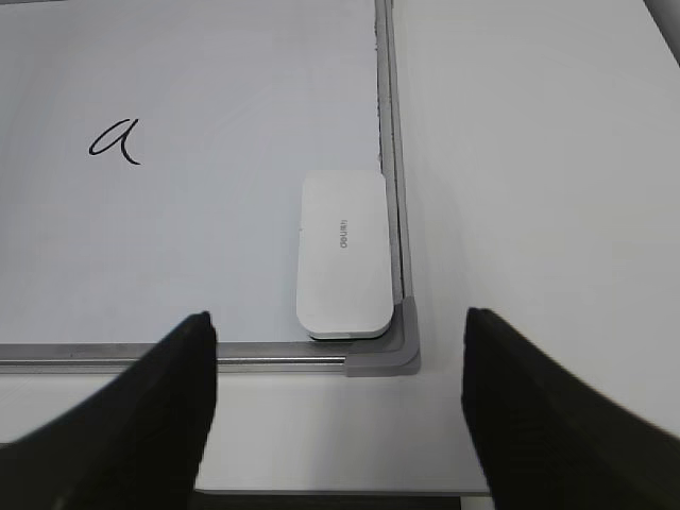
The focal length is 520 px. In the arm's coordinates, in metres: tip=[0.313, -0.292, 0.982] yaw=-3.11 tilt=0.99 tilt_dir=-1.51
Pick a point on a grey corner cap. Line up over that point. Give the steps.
Grey corner cap: at (398, 356)
Where the gripper would land: (346, 477)
Error right in the picture ~ 0.034 m
Error up in the picture ~ 0.066 m
Picture right, in the arm's axes = (cos(yaw), sin(yaw)) = (cos(-3.11), sin(-3.11)) = (-1.000, -0.032)
Picture up, in the arm's axes = (-sin(yaw), cos(yaw)) = (0.032, -1.000)
Move = error right * picture right + error up * picture up = 0.034 * (-1.000, -0.032) + 0.066 * (0.032, -1.000) = (-0.032, -0.067) m
Target = tip + move = (0.313, -0.292) + (-0.032, -0.067) = (0.281, -0.359) m
Distance to move = sqrt((-0.032)**2 + (-0.067)**2) = 0.074 m
Lined up to begin with (within 0.02 m)? 0.074 >= 0.02, so no
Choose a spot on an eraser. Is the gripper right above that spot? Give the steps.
Eraser: at (342, 249)
Where the gripper would land: (346, 477)
Error right in the picture ~ 0.001 m
Error up in the picture ~ 0.134 m
Picture right, in the arm's axes = (cos(yaw), sin(yaw)) = (cos(-3.11), sin(-3.11)) = (-1.000, -0.032)
Picture up, in the arm's axes = (-sin(yaw), cos(yaw)) = (0.032, -1.000)
Move = error right * picture right + error up * picture up = 0.001 * (-1.000, -0.032) + 0.134 * (0.032, -1.000) = (0.003, -0.134) m
Target = tip + move = (0.313, -0.292) + (0.003, -0.134) = (0.316, -0.426) m
Distance to move = sqrt(0.003**2 + (-0.134)**2) = 0.134 m
Lined up (within 0.02 m)? 0.134 >= 0.02, so no
